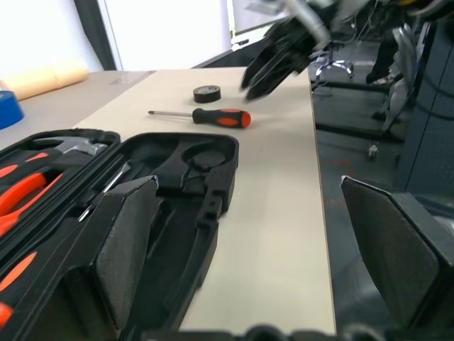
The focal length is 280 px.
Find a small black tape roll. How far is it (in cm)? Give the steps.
Pixel: (207, 94)
Edge pixels: (194, 95), (220, 93)
Apparent size = sqrt((220 - 194)^2 + (95 - 93)^2) = 26 px
Real size: about 4.6 cm
Depth = focal length * real size / apparent size = 280 * 4.6 / 26 = 49.5 cm
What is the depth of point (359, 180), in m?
0.091
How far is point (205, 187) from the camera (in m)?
0.249
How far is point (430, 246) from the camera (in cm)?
6.1
